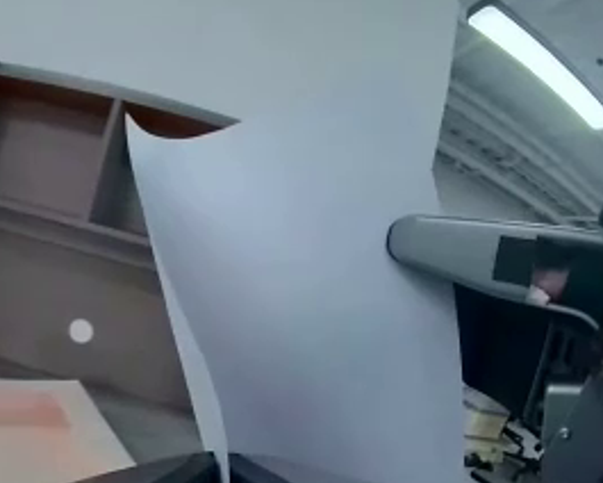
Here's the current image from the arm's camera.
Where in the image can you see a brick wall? No brick wall in view, so I can't say.
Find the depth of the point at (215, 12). It's about 64.8 cm away.
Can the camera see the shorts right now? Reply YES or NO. NO
